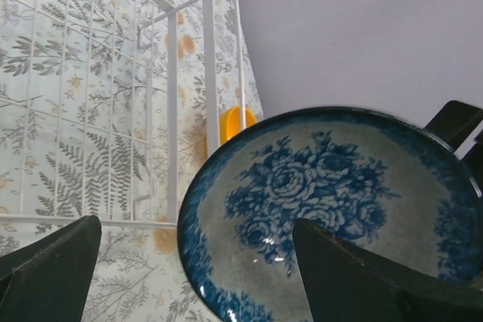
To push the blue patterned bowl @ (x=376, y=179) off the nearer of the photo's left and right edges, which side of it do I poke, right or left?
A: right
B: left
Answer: B: left
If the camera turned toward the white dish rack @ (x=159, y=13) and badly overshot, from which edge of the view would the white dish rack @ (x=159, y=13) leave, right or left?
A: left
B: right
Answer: B: right
